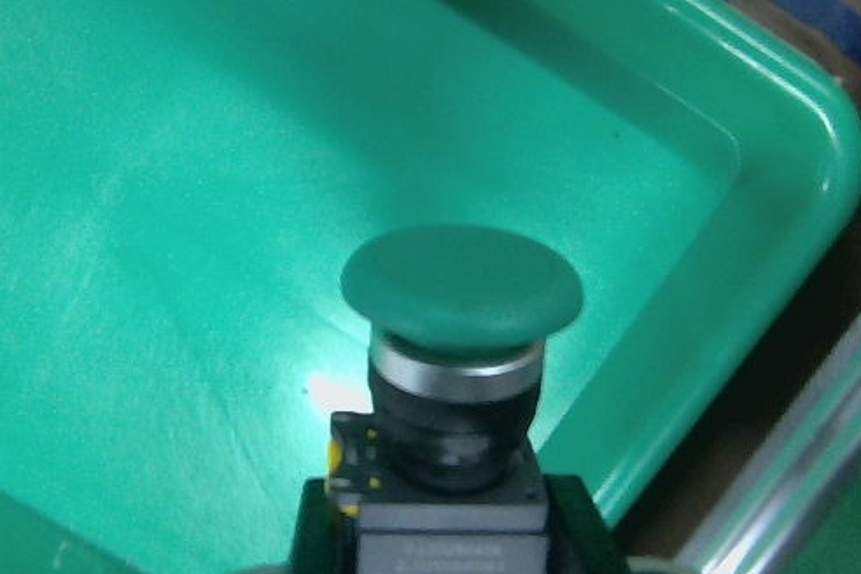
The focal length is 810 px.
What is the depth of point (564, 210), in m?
0.227
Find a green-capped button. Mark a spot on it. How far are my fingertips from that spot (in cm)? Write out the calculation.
Where the fingertips would meet: at (441, 525), depth ≈ 16.0 cm
Green-capped button: at (461, 289), depth ≈ 13.8 cm
Ahead = object depth − fingertip depth = 13.8 − 16.0 = -2.2 cm
Right of the fingertips ≈ 0.2 cm
Down from the fingertips ≈ -4.8 cm
Distance = √(ahead² + right² + down²) = √((-2.2)² + 0.2² + (-4.8)²) = 5.3 cm
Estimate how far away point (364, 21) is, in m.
0.219
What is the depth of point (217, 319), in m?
0.240
